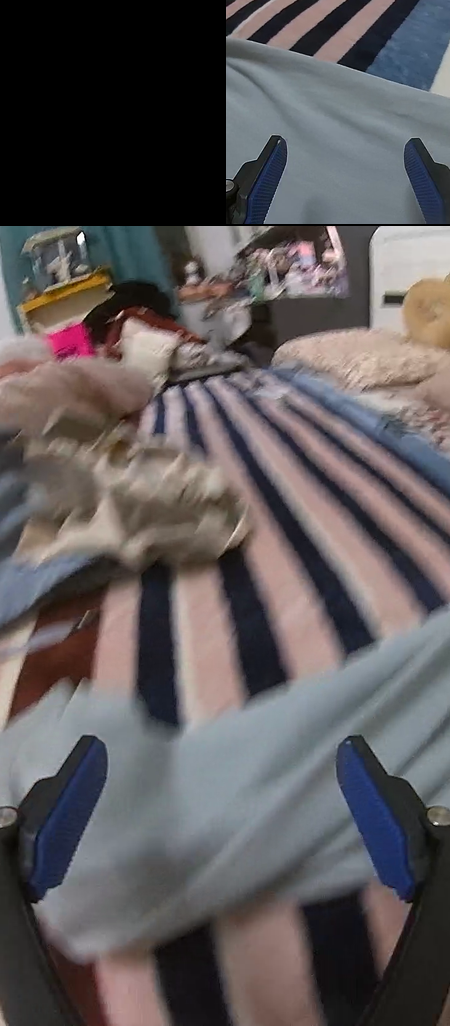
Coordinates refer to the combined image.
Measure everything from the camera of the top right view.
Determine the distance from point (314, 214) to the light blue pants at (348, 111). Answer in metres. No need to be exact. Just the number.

0.09

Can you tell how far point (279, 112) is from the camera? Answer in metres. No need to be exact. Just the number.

0.21

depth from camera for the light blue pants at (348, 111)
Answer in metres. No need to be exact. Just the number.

0.20

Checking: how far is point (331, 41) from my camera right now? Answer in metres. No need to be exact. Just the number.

0.27

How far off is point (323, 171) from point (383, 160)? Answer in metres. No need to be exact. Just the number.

0.05

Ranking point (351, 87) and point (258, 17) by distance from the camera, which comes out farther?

point (258, 17)

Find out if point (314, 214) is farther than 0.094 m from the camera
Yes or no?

yes

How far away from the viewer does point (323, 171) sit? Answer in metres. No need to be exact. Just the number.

0.18

